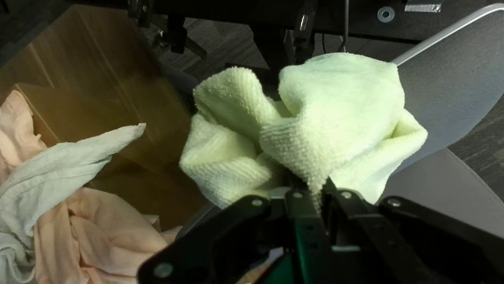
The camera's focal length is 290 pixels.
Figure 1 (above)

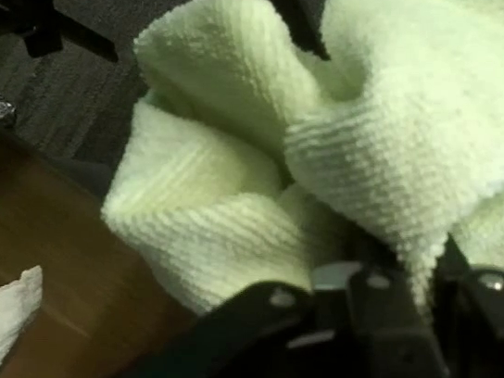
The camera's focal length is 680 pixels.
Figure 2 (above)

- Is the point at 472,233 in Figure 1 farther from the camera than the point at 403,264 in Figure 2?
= No.
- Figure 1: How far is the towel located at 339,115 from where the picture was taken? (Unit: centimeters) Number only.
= 14.4
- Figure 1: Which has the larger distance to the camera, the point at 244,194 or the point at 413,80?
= point at 413,80
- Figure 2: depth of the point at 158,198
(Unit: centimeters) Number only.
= 15.5
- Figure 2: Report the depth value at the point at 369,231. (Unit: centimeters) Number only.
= 14.5
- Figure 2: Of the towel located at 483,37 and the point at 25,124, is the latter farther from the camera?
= Yes.
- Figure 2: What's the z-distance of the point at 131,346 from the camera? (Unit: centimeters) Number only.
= 61.3
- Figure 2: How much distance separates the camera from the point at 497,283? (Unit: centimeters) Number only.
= 12.7
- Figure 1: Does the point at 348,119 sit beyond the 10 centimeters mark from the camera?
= Yes.
